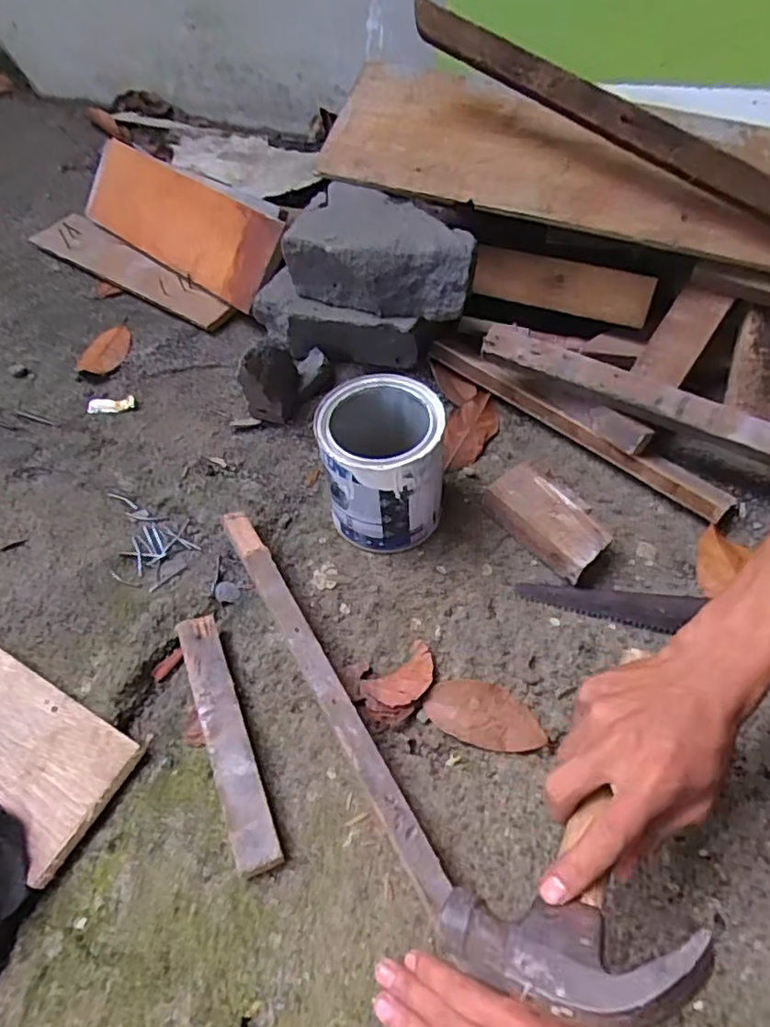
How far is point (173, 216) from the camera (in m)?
0.799
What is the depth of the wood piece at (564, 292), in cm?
70.5
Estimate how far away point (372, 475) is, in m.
0.524
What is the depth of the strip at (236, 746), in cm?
49.3
